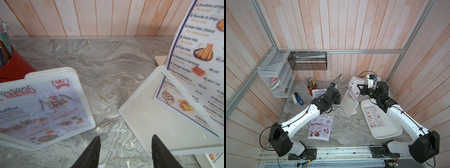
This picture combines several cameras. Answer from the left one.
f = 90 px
In the wrist camera image, pointing straight at the lifted menu sheet at pixel (219, 58) requires the gripper to move up.
Distance from the fingertips to the menu holder at pixel (37, 113): 16.1 cm.
The lifted menu sheet at pixel (219, 58) lies ahead of the gripper tips, along the gripper axis, by 5.1 cm.
The off-center distance of the lifted menu sheet at pixel (219, 58) from the gripper centerline is 11.1 cm right.
